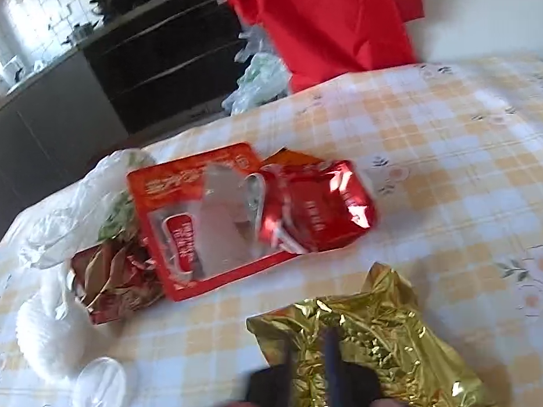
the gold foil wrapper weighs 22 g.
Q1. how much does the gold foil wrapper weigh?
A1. the gold foil wrapper weighs 22 g.

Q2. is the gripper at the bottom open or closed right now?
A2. it looks open

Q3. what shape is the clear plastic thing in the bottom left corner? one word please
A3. round

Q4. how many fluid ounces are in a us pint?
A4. 16 fluid ounces

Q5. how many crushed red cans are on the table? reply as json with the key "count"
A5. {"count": 1}

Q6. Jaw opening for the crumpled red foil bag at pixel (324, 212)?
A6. ~3.5in

